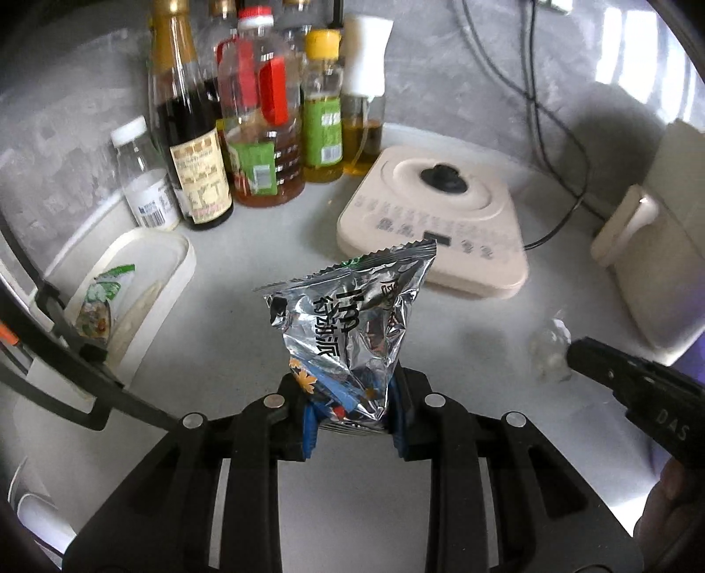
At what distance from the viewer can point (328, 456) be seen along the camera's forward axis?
0.136 m

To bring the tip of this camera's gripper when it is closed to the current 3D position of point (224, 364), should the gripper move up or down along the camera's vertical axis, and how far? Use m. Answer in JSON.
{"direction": "down", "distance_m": 0.022}

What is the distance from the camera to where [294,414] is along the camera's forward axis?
0.249ft

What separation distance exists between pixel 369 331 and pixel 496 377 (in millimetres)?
137

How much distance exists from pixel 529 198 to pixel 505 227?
156 millimetres

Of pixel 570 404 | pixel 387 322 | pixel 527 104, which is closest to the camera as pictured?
pixel 387 322

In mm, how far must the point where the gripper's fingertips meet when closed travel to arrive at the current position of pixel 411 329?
77

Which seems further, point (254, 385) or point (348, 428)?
point (254, 385)

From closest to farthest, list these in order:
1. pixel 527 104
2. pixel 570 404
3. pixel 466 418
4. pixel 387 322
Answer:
pixel 466 418
pixel 387 322
pixel 570 404
pixel 527 104

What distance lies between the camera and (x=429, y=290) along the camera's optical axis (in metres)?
0.217

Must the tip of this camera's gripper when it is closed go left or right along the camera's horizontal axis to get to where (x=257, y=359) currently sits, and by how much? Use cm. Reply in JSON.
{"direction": "left", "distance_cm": 6.4}

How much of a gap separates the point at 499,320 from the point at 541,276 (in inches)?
3.64

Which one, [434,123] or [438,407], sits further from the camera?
[434,123]

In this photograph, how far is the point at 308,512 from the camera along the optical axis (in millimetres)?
112

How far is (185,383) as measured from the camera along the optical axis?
0.512 feet

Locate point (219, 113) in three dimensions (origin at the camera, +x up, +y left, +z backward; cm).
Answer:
(17.8, 13.9, -21.8)

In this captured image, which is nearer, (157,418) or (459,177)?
(157,418)

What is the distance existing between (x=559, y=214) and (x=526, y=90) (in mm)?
191

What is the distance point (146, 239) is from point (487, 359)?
1.123 ft

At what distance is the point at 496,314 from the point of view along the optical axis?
20.3 cm

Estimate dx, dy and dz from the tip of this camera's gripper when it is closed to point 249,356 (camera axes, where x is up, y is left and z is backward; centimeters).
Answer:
(-1.6, 7.1, -4.4)

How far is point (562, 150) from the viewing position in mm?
262

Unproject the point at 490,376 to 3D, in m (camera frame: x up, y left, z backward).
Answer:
(-0.067, -0.100, -0.169)

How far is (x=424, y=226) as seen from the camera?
227 millimetres

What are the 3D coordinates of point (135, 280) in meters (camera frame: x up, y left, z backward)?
(0.002, 0.196, -0.187)

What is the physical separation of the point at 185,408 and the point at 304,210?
0.222m

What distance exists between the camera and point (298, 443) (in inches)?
2.60
